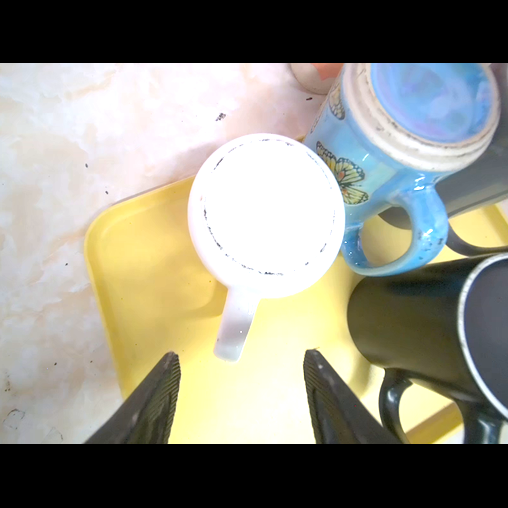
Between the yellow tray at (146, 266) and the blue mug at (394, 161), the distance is 191 millimetres.
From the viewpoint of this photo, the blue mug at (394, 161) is 109 millimetres away.
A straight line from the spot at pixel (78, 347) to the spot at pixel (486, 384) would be 262 millimetres long.
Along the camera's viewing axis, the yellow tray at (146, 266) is 186 millimetres out.
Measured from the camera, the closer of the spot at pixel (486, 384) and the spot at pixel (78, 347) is the spot at pixel (486, 384).
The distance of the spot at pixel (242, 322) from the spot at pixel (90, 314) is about 148 millimetres.
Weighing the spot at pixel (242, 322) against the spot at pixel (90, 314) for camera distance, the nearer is the spot at pixel (242, 322).
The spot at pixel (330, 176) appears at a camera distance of 126 millimetres.
